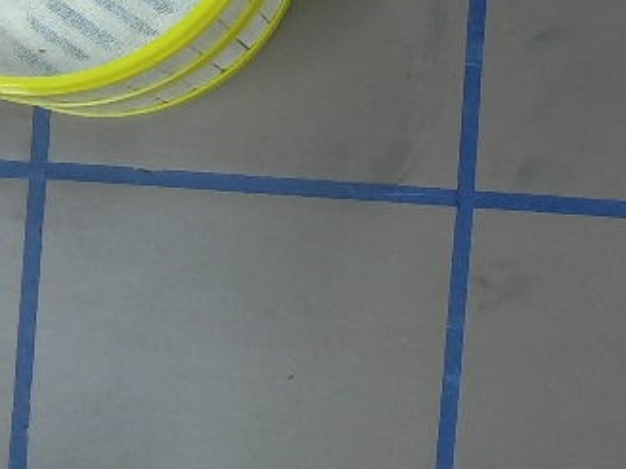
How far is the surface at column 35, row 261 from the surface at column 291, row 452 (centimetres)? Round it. 18
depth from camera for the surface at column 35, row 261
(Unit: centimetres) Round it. 53
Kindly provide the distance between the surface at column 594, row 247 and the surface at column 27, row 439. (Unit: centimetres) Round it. 34
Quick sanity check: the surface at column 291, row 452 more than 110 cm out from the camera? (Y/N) N
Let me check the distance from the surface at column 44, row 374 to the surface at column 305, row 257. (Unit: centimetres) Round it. 16
